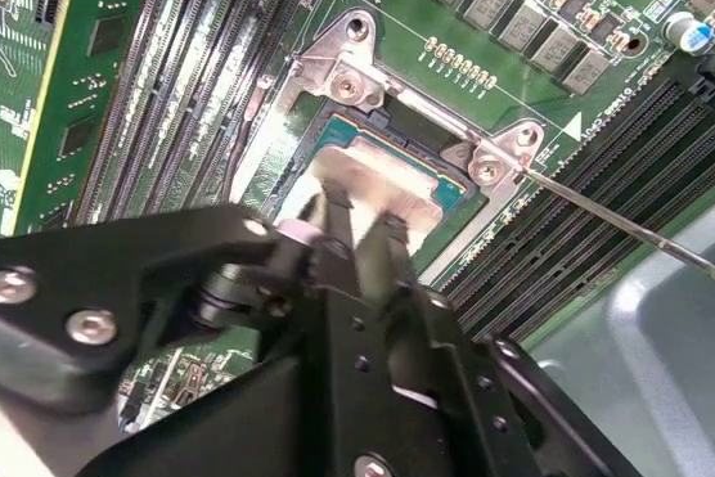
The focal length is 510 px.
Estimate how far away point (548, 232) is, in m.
0.161
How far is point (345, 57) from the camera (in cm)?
13.0
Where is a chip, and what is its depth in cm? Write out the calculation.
Location: (80, 131)
Edges: (67, 154), (85, 118)
Apparent size = √((85 − 67)² + (154 − 118)²) = 40 px
Real size ≈ 1.1 cm
Depth = focal length × real size / apparent size = 510 × 1.1 / 40 = 14.0 cm
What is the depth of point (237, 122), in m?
0.145
